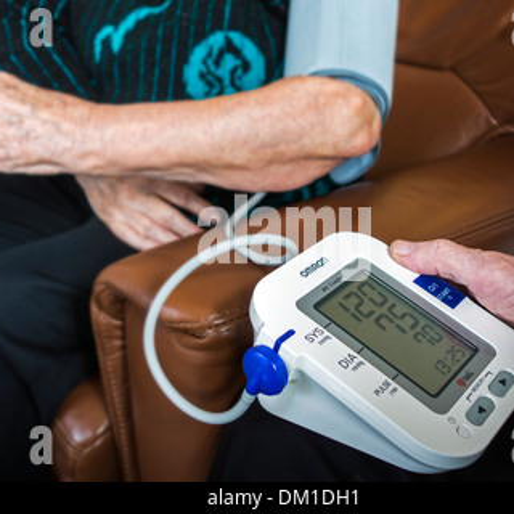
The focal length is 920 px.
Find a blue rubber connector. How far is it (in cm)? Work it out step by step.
Location: (264, 371)
Edges: (254, 347), (275, 395)
Size in the image = sqrt((275 - 254)^2 + (395 - 347)^2) = 52 px
Real size: about 2.6 cm
Distance = focal length * real size / size in the image = 920 * 2.6 / 52 = 46.0 cm
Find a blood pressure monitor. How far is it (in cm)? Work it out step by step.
Location: (389, 355)
Edges: (257, 285), (505, 420)
Size in the image = sqrt((505 - 257)^2 + (420 - 285)^2) = 282 px
Real size: about 14.8 cm
Distance = focal length * real size / size in the image = 920 * 14.8 / 282 = 48.3 cm
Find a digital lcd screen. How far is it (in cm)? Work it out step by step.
Location: (397, 331)
Edges: (334, 289), (456, 371)
Size in the image = sqrt((456 - 334)^2 + (371 - 289)^2) = 147 px
Real size: about 7.9 cm
Distance = focal length * real size / size in the image = 920 * 7.9 / 147 = 49.4 cm
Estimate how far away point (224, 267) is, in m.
0.543
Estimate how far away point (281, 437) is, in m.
0.506
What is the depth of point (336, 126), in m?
0.579
